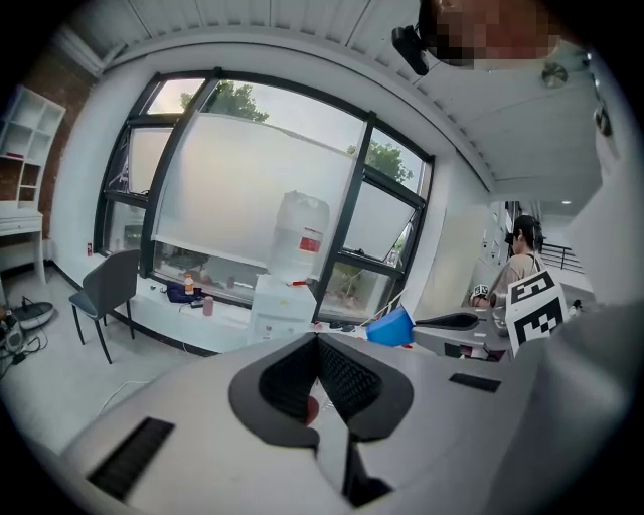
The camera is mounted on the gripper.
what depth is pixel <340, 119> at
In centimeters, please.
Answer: Somewhere near 118.9 centimeters.
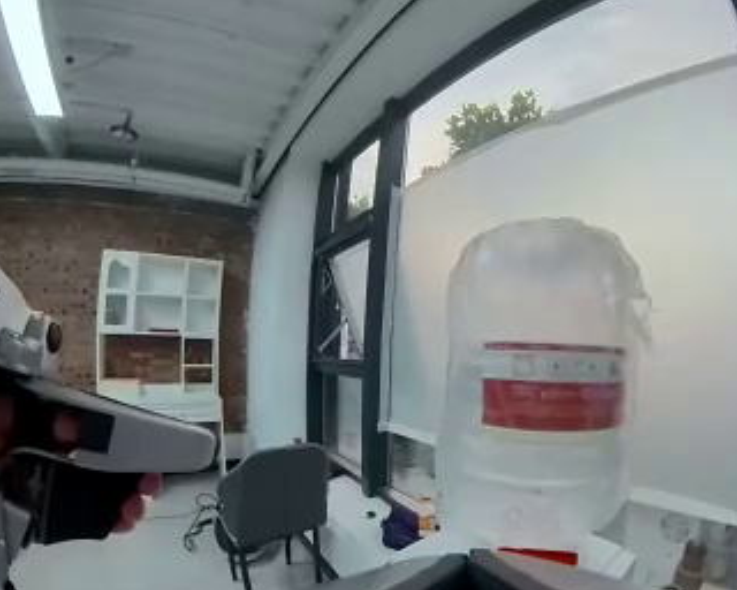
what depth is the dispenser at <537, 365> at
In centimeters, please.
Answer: Somewhere near 33.1 centimeters.
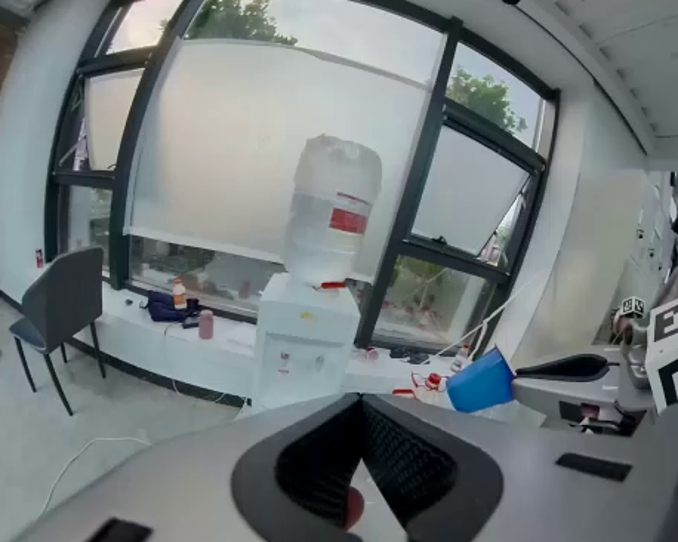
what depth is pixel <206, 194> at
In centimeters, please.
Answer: Somewhere near 113.2 centimeters.
